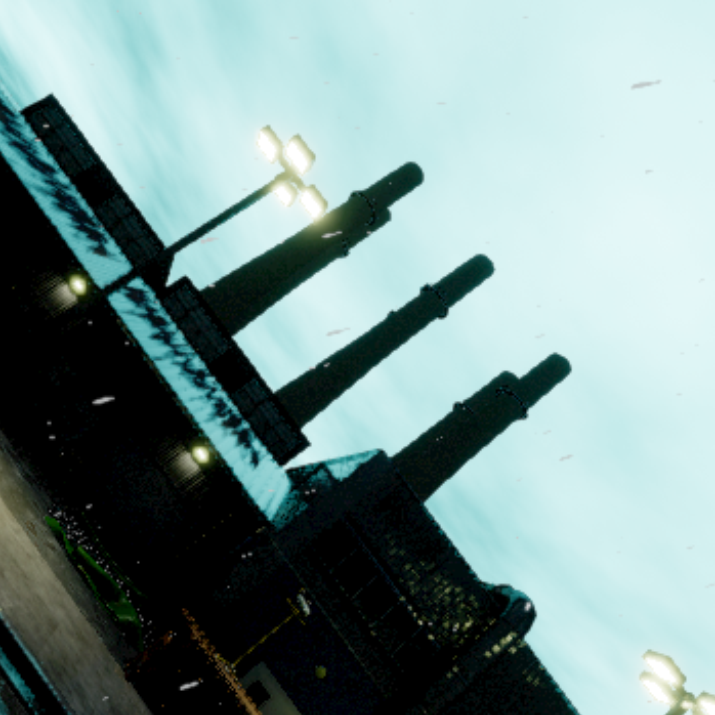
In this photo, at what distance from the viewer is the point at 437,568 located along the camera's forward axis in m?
23.4

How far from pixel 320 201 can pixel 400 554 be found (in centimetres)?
1304

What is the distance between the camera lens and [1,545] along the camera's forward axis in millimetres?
10634

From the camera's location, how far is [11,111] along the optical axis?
2820 cm

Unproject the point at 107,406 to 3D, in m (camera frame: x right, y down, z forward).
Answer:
(-11.27, 2.20, 27.78)

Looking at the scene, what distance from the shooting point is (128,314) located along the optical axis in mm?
24001

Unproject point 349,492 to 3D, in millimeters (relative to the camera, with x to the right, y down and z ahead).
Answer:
(-460, 4705, 22725)

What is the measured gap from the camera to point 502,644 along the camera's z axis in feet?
72.9

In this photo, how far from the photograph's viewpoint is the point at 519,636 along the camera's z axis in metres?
22.5

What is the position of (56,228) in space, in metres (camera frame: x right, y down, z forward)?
(-11.20, -4.76, 22.91)

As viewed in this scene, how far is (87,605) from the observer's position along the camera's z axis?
49.1 feet

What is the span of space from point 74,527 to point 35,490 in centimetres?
195

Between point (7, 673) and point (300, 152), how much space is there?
11.7 metres

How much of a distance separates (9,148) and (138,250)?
935 centimetres

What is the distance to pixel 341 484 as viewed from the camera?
74.4 feet

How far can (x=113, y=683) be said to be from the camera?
38.5 feet
